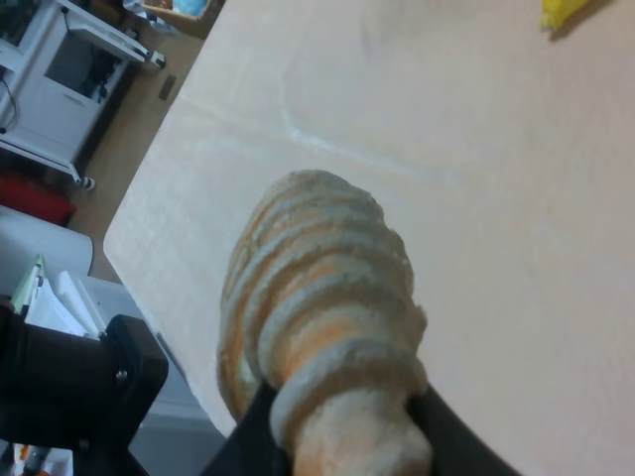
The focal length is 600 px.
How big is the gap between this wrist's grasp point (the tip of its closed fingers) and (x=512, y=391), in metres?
0.223

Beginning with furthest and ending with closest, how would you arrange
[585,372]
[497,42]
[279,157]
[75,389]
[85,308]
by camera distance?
[85,308]
[279,157]
[75,389]
[497,42]
[585,372]

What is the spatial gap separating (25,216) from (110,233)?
1.984 metres

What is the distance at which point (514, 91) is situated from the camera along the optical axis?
0.378 metres

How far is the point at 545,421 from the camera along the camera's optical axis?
297mm

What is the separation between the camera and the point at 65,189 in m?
3.294

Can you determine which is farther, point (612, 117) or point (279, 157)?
point (279, 157)

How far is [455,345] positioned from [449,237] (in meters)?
0.069

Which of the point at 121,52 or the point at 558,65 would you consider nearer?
the point at 558,65

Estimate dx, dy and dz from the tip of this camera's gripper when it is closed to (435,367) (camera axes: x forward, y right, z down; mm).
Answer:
(231, 65, 43)

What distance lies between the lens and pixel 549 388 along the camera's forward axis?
0.991ft

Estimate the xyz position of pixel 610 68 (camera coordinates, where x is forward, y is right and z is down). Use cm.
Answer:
(33.7, 16.5, -9.7)

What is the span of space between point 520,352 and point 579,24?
19.9cm

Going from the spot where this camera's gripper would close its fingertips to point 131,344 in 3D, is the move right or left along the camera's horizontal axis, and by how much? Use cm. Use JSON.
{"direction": "left", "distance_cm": 15.8}

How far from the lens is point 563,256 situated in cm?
32.1

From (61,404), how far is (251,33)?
41.5cm

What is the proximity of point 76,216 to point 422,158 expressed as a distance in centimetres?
293.7

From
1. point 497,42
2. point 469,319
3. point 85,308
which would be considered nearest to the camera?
point 469,319

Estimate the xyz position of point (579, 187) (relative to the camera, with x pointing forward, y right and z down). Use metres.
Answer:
(0.327, 0.143, -0.029)

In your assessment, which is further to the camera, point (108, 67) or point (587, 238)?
point (108, 67)

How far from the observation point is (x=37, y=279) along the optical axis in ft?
5.571

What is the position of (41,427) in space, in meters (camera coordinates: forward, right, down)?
(0.430, -0.195, 0.133)

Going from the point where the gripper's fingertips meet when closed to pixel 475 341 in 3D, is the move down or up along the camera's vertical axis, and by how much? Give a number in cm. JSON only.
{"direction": "down", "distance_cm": 2.6}

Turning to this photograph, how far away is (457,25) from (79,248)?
7.762ft

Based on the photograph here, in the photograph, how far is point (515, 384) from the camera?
1.031 feet

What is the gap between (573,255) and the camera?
31.7 cm

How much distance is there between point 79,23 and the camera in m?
2.978
